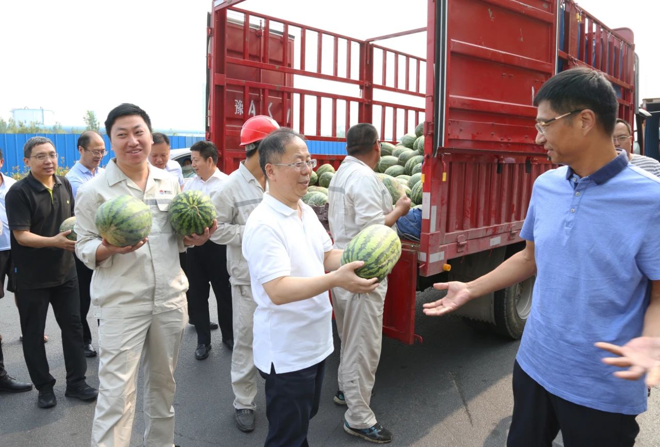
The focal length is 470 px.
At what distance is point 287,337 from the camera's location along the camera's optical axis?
2336mm

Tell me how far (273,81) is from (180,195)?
3.74 m

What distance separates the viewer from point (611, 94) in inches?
74.6

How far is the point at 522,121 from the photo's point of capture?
458 cm

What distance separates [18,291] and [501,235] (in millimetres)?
4367

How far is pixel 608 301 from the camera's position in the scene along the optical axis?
6.03 ft

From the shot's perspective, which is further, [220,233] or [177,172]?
[177,172]

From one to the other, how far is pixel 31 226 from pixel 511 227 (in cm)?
437

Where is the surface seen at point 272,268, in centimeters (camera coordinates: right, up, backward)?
(-27, -21, -218)

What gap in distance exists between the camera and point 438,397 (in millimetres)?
4168

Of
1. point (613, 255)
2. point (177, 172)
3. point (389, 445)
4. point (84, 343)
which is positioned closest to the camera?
point (613, 255)

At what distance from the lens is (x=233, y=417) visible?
12.7 feet

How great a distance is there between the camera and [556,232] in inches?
78.3

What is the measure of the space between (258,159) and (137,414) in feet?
7.68

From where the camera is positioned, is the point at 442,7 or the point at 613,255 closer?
the point at 613,255

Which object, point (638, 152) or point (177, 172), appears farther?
point (638, 152)

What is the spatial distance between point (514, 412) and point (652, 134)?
9.26 meters

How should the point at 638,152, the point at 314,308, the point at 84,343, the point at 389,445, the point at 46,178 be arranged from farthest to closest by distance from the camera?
the point at 638,152
the point at 84,343
the point at 46,178
the point at 389,445
the point at 314,308

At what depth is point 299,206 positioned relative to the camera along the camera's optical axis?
2594 millimetres

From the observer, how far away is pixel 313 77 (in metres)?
6.55

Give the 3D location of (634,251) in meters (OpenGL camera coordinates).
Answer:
(1.14, -0.11, -1.77)

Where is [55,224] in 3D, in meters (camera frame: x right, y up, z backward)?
(-2.40, -0.01, -4.13)

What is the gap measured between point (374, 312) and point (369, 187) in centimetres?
92
